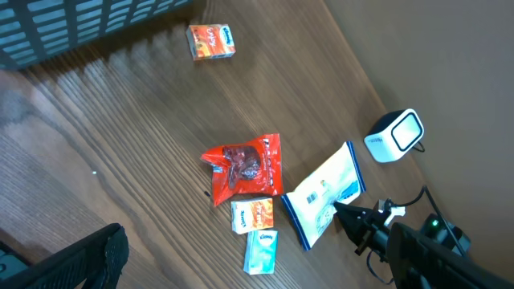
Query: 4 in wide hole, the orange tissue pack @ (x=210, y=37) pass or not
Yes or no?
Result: Yes.
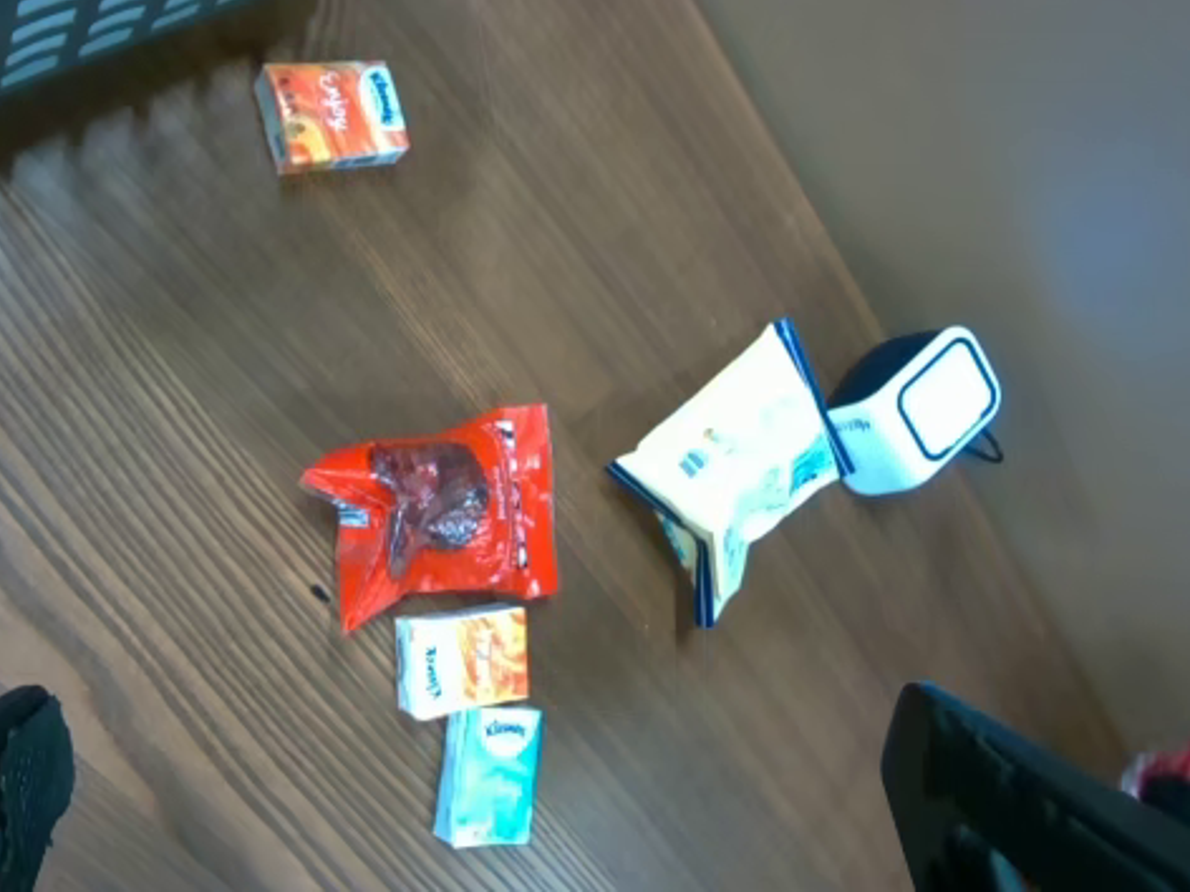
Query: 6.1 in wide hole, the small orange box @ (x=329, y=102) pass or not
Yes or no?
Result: Yes.
